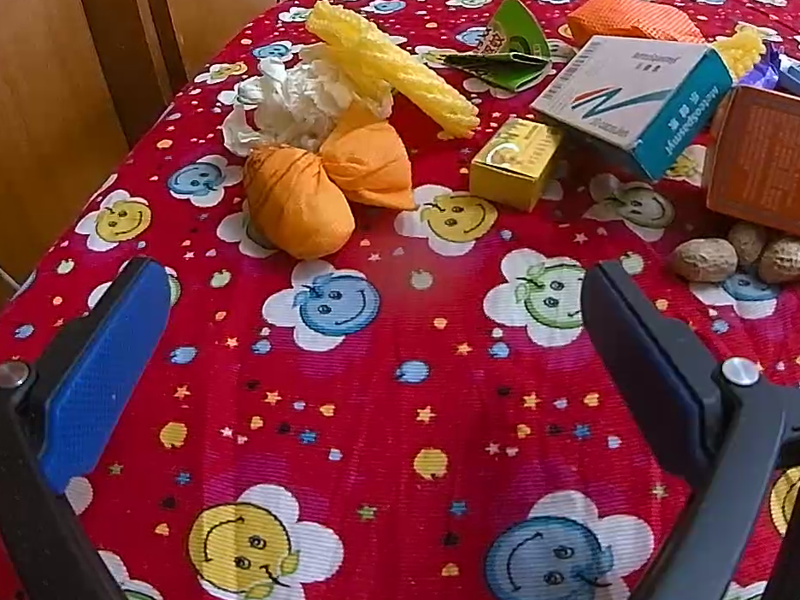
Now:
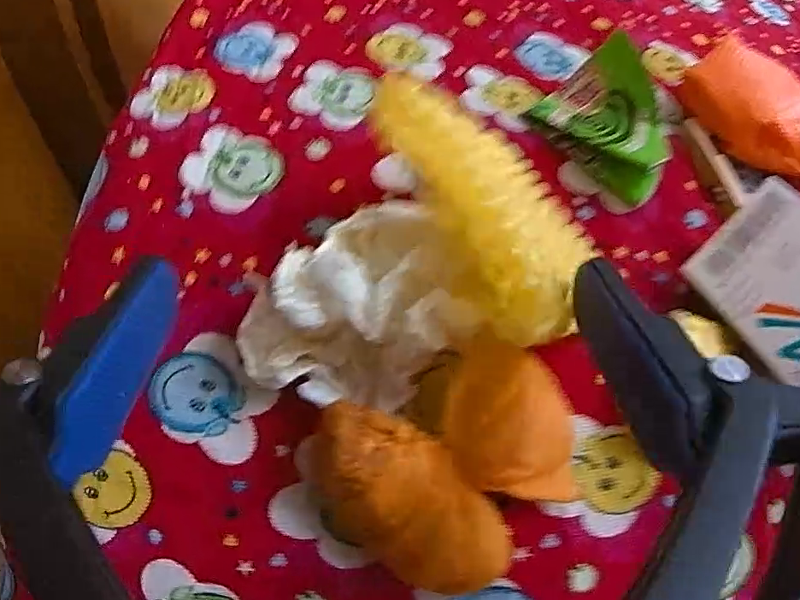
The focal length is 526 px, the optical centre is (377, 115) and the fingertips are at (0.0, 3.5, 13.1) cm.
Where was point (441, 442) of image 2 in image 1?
[315, 153]
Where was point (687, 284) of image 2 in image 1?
[533, 111]
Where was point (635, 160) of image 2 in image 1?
[513, 61]
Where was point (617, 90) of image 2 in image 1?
[515, 36]
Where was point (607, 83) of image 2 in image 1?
[508, 33]
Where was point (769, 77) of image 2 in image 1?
[645, 8]
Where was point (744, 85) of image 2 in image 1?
[612, 11]
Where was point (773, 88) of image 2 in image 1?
[645, 11]
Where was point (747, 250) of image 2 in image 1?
[572, 76]
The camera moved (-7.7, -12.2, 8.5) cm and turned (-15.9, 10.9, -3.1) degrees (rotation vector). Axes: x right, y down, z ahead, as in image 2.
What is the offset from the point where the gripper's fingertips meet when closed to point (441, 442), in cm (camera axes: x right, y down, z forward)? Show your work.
Same point in image 1: (315, 153)
Lens distortion: too large to triangulate
Depth ≈ 10.8 cm
Right of the camera ≈ 1.5 cm
Down from the camera ≈ 7.9 cm
From the fingertips = (right, down, depth) − fingertips = (1.5, 7.9, 10.8) − (0.0, 3.5, 13.1) = (1.5, 4.4, -2.3) cm
Would the fingertips close on that exact spot? no
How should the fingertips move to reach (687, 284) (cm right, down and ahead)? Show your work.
Same point in image 1: (533, 111)
Lens distortion: too large to triangulate
Depth ≈ 16.3 cm
Right of the camera ≈ 11.5 cm
Down from the camera ≈ 6.3 cm
From the fingertips = (right, down, depth) − fingertips = (11.5, 6.3, 16.3) − (0.0, 3.5, 13.1) = (11.5, 2.8, 3.2) cm
Would the fingertips close on that exact spot? no
